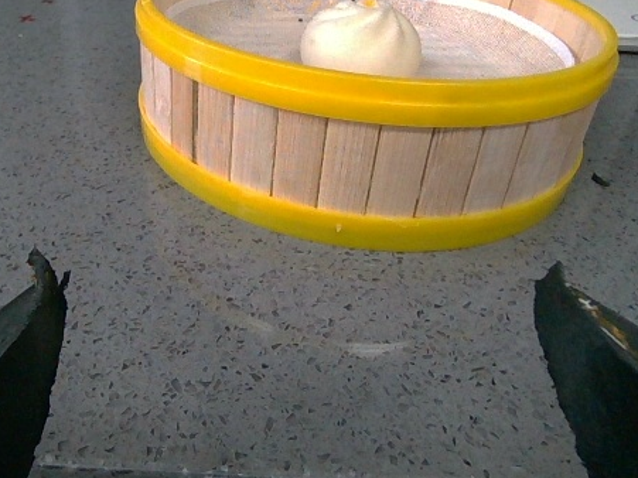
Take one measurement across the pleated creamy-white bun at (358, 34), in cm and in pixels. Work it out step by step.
Actual size ≈ 5.4 cm
Edges: (305, 27), (420, 43)
Size in pixels = √((420 - 305)² + (43 - 27)²) = 116 px
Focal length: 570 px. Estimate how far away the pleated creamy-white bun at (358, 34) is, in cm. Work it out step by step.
Distance from the camera = focal length × actual size / size in pixels = 570 × 5.4 / 116 = 26.5 cm
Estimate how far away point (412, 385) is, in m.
0.162
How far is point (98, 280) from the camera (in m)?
0.193
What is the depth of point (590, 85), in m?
0.203
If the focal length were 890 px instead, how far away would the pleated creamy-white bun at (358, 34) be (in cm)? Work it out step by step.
Distance from the camera = focal length × actual size / size in pixels = 890 × 5.4 / 116 = 41.4 cm
